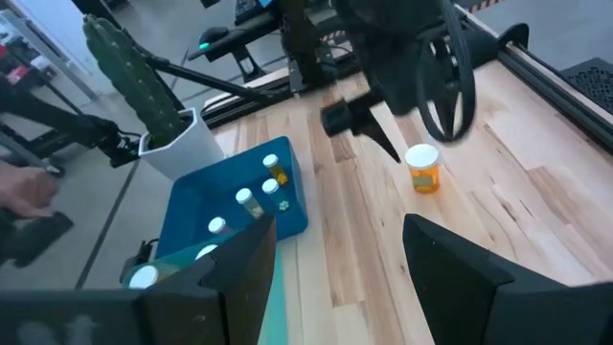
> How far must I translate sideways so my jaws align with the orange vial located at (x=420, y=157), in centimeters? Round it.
14 centimeters to the right, roughly.
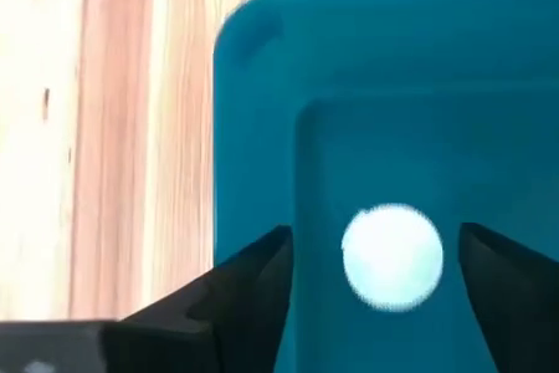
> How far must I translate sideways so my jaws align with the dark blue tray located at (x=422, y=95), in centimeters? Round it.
3 centimeters to the right, roughly.
